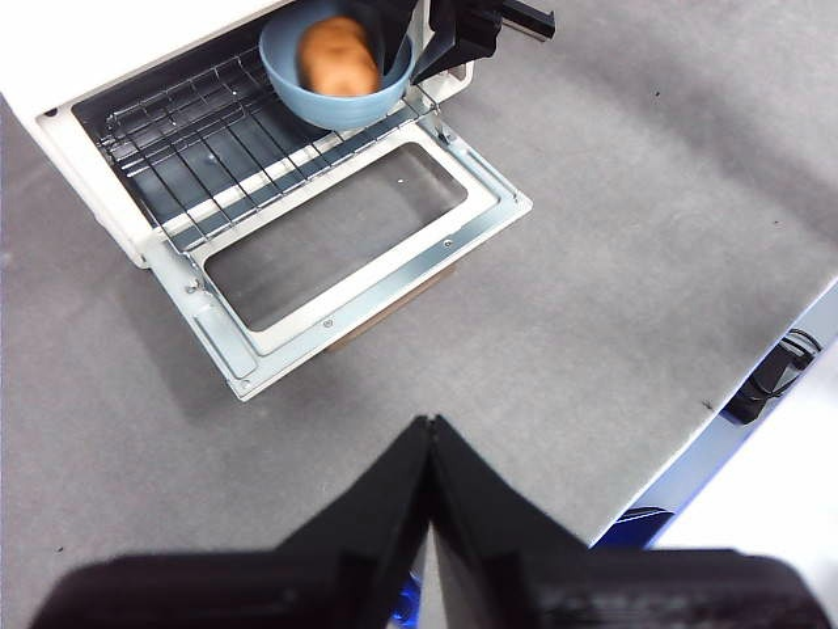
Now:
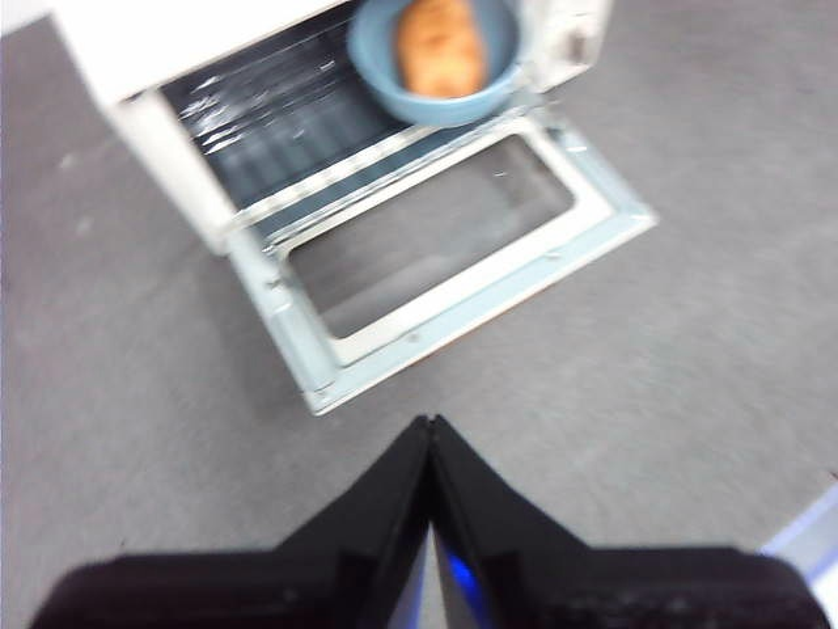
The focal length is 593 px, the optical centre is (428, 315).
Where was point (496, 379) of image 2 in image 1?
[409, 357]
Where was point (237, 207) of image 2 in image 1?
[156, 223]
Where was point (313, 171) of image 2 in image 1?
[225, 186]
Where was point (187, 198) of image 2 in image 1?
[103, 212]
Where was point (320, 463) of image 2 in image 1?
[250, 450]
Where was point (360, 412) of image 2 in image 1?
[286, 400]
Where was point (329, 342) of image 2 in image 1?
[248, 335]
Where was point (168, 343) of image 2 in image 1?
[95, 358]
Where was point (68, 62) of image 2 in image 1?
out of view
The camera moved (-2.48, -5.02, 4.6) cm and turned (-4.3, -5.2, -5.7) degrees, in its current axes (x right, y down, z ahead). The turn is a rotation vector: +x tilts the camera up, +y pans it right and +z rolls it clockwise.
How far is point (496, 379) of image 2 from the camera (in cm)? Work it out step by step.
In image 1: (409, 357)
Lens distortion: small
With the camera's turn undone = (409, 357) rotated by (4.3, 5.2, 5.7) degrees = (461, 313)
Disparity in y = 313 - 379 = -66 px
Pixels from centre = 313 - 315 = -2 px
Depth = (focal length * move down - pixels from centre * move ahead) / disparity = (593 * (-5.02) - (-2) * 4.6) / (-66) = (-2976.86 - (-9.2)) / (-66) = -2967.66 / (-66) = 45.0 cm
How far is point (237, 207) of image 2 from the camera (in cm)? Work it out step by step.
In image 1: (156, 223)
Lens distortion: small
With the camera's turn undone = (156, 223) rotated by (4.3, 5.2, 5.7) degrees = (227, 157)
Disparity in y = 157 - 207 = -50 px
Pixels from centre = 157 - 315 = -158 px
Depth = (focal length * move down - pixels from centre * move ahead) / disparity = (593 * (-5.02) - (-158) * 4.6) / (-50) = (-2976.86 - (-726.8)) / (-50) = -2250.06 / (-50) = 45.0 cm
